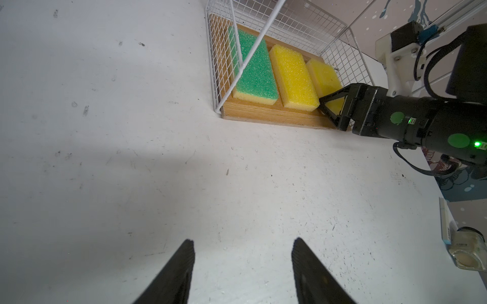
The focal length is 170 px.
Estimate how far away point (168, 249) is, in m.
0.16
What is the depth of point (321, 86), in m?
0.33
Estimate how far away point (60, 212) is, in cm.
14.0
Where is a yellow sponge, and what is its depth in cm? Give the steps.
Pixel: (296, 89)
Opposite edges: (284, 47), (303, 109)
Size in the image = sqrt((303 - 284)^2 + (109 - 47)^2) = 65 px
Actual size: about 11.8 cm
Depth = focal length * actual size / size in the image = 170 * 11.8 / 65 = 30.9 cm
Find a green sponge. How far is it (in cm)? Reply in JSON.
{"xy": [256, 88], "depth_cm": 24.3}
